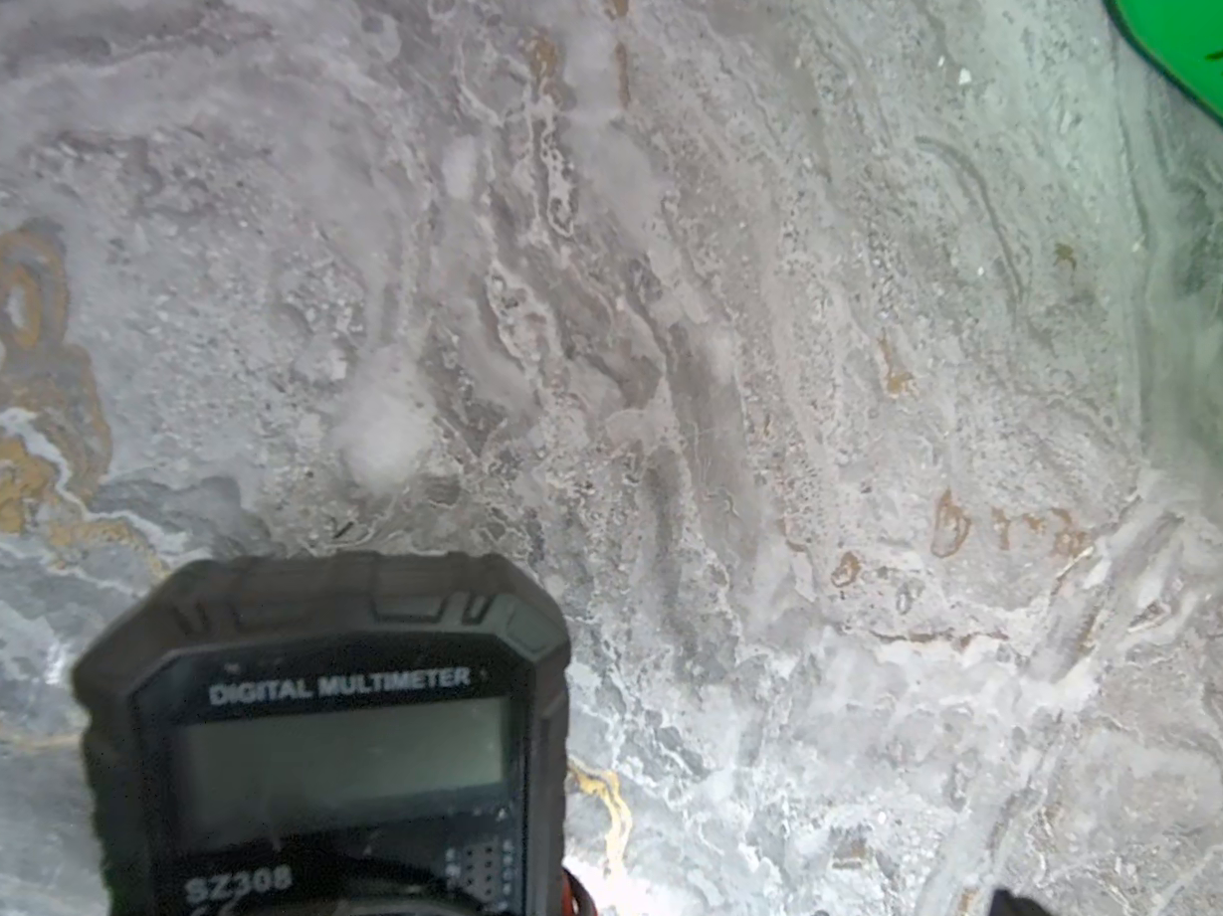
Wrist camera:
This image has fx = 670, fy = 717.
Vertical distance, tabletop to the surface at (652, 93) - 0.000 metres.
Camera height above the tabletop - 0.138 metres.
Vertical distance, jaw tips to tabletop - 0.058 metres.
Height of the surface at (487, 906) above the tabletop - 0.043 metres.
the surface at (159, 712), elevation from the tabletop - 0.046 metres.
